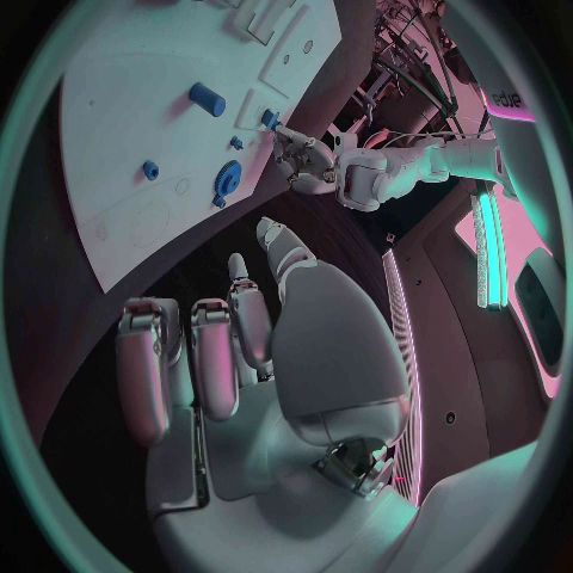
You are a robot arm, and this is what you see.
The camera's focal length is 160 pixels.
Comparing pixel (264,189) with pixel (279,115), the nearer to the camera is pixel (279,115).
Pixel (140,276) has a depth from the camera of 20.9 cm.
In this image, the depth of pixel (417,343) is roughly 124.4 cm.
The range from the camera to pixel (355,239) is 212.2 cm.
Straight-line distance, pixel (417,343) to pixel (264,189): 175.5 cm.
